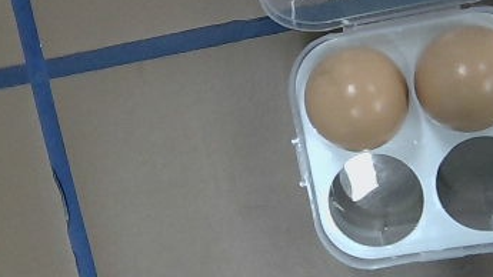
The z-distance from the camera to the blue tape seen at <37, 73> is 33 cm.
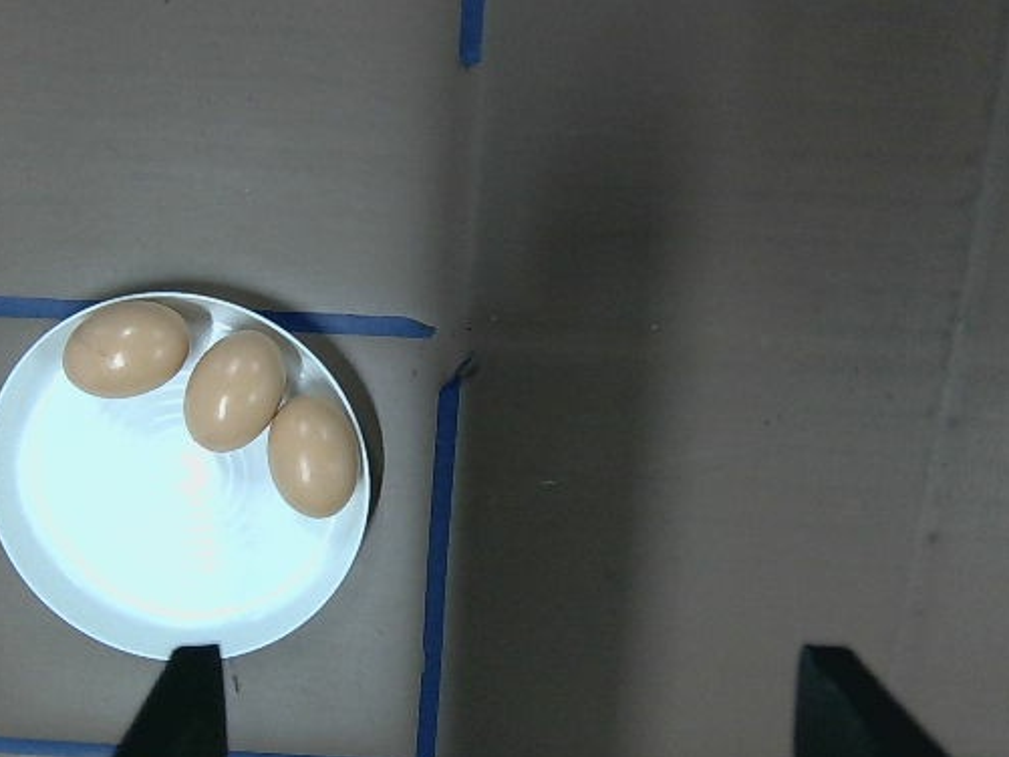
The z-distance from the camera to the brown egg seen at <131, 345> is 41 cm.
